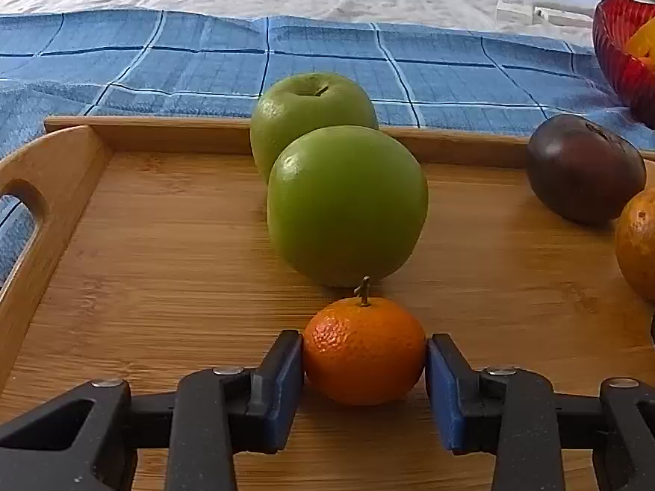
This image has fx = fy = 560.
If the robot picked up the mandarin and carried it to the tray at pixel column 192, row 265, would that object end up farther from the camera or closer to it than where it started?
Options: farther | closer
farther
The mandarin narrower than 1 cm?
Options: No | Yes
No
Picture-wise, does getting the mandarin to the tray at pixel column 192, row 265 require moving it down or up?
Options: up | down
up
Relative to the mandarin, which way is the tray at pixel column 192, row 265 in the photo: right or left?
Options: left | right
left
